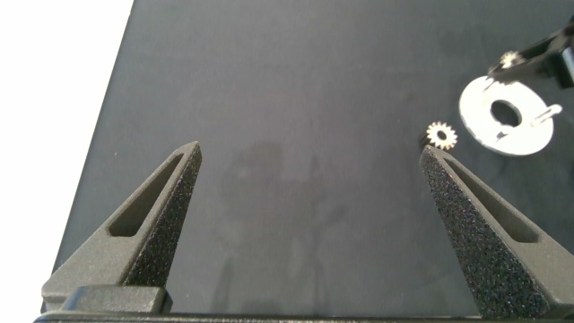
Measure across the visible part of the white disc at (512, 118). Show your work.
Actual size ≈ 14.4 cm
Edge pixels: (459, 109), (553, 125)
Size in the image = √((553 - 459)² + (125 - 109)²) = 95 px
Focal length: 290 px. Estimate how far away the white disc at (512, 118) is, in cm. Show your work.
Distance = focal length · actual size / size in the image = 290 · 14.4 / 95 = 44.0 cm
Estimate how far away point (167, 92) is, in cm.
42.4
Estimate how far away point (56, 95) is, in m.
0.409
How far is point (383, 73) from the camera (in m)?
0.469
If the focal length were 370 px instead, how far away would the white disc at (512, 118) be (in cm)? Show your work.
Distance = focal length · actual size / size in the image = 370 · 14.4 / 95 = 56.1 cm
